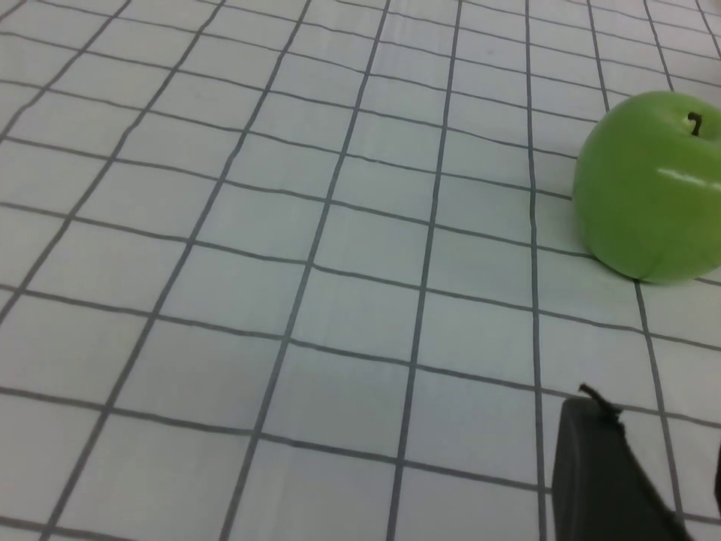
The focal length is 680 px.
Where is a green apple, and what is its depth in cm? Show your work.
Pixel: (674, 173)
Edge pixels: (628, 276), (709, 104)
Size in the image = √((709 - 628)² + (276 - 104)²) = 190 px
Physical size ≈ 7.6 cm
Depth = focal length × physical size / size in the image = 680 × 7.6 / 190 = 27.2 cm
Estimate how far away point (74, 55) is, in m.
0.34
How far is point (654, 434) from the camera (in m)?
0.25
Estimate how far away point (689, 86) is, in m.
0.44
